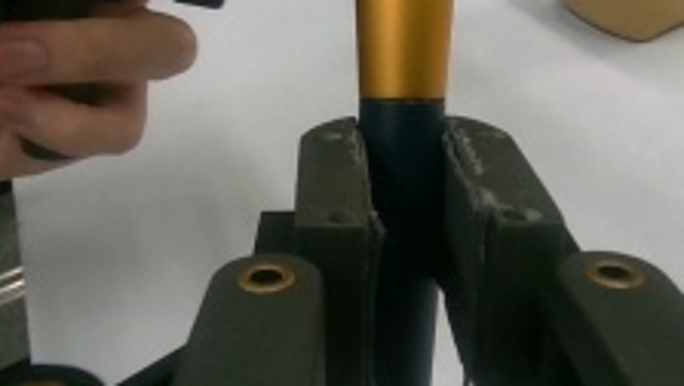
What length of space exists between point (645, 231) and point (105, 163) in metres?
0.258

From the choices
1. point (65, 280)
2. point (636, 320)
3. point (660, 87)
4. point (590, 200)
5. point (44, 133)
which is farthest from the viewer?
point (660, 87)

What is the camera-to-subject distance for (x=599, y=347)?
63 mm

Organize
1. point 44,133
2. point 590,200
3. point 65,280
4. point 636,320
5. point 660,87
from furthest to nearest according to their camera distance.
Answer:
point 660,87
point 65,280
point 590,200
point 44,133
point 636,320

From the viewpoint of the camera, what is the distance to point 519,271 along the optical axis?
0.077 meters

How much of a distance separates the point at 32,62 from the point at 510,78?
234mm

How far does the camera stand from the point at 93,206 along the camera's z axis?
32.3 centimetres

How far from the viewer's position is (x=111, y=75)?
199mm

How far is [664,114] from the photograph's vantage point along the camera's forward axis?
0.978ft

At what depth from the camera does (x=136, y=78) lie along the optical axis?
20.6 centimetres

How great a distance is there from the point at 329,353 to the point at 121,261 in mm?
229

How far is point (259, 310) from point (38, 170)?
19.5 centimetres

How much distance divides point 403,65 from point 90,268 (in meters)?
0.240

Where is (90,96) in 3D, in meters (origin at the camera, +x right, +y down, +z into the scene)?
(-0.078, -0.030, 0.208)

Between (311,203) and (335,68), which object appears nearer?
(311,203)

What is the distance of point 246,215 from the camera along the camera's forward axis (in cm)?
29.7

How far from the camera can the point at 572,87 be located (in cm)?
32.6

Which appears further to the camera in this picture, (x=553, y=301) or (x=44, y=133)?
(x=44, y=133)

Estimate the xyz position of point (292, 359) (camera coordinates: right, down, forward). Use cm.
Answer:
(-0.4, 1.5, 6.0)

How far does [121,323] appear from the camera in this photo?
264mm

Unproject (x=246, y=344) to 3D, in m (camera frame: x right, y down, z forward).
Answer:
(-0.009, 0.014, 0.063)

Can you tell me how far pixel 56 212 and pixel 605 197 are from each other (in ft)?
0.823

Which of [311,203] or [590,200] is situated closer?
[311,203]
